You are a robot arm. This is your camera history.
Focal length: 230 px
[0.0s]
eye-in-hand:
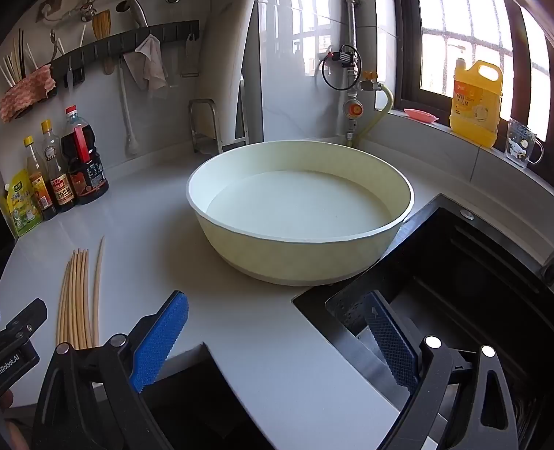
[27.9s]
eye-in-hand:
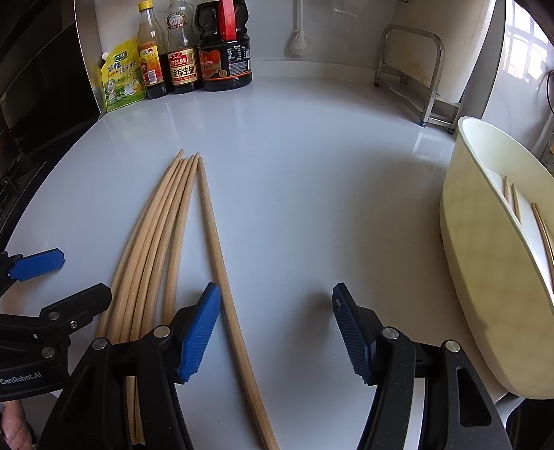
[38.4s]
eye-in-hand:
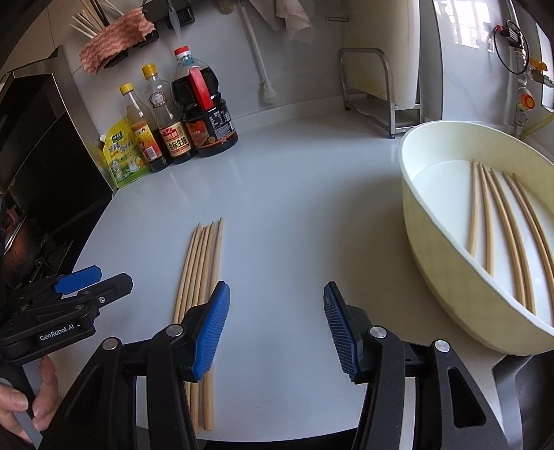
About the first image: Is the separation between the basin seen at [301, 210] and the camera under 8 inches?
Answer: no
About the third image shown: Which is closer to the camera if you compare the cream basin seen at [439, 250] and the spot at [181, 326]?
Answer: the spot at [181, 326]
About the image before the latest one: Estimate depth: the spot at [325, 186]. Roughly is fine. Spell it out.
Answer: seven inches
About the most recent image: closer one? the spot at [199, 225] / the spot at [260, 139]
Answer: the spot at [199, 225]
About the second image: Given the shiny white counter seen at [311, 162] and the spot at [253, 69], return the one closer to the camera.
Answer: the shiny white counter seen at [311, 162]
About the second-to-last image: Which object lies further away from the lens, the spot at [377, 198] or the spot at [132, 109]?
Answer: the spot at [132, 109]
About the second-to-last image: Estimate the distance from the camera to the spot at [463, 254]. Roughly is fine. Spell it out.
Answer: four inches
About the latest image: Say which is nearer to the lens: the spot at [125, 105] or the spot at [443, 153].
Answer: the spot at [443, 153]
